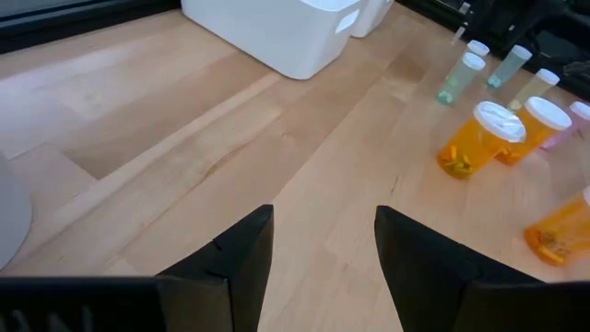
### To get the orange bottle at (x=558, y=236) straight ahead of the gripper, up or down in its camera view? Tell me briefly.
Down, in the image.

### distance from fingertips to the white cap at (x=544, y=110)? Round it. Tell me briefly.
About 31 centimetres.

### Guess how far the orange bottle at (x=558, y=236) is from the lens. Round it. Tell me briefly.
Maybe 24 centimetres.

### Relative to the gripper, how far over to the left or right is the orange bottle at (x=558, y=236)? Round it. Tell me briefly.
Estimate: 20 centimetres to the right.

